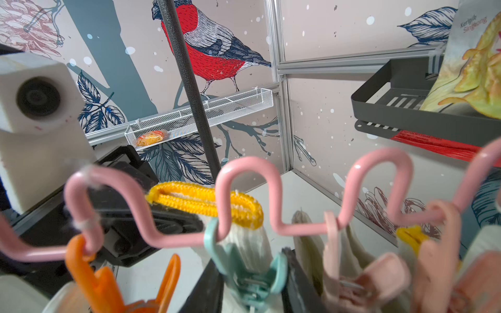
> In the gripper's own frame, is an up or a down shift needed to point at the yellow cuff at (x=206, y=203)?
Up.
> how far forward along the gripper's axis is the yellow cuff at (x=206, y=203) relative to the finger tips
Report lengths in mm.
15 mm.
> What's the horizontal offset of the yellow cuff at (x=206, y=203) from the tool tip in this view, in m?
Left: 0.026 m.
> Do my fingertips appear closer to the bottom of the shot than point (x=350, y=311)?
No.
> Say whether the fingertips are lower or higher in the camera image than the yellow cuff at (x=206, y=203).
Lower.
